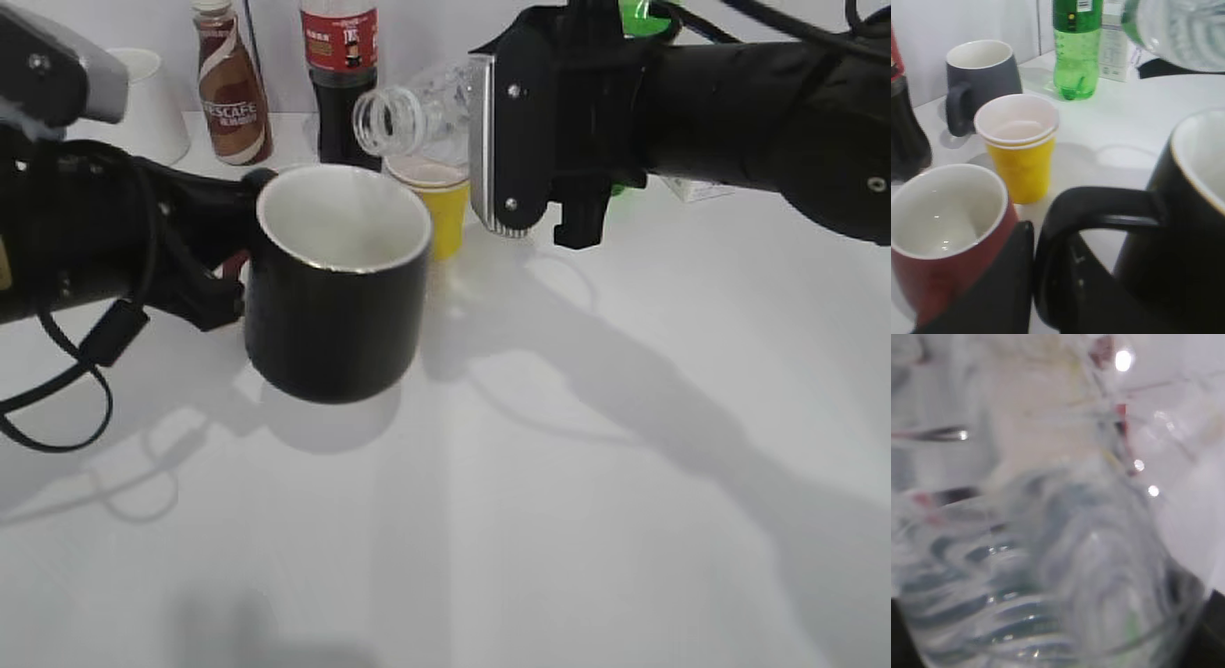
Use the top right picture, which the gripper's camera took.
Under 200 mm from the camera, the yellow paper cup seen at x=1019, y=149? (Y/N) N
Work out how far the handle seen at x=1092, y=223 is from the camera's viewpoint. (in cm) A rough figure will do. 9 cm
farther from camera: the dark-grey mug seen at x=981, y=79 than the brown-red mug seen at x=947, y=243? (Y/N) Y
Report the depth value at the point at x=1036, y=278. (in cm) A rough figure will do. 10 cm
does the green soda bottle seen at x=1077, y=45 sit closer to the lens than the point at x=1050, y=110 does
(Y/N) N
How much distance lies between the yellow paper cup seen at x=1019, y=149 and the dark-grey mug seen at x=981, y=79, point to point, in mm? 129 mm
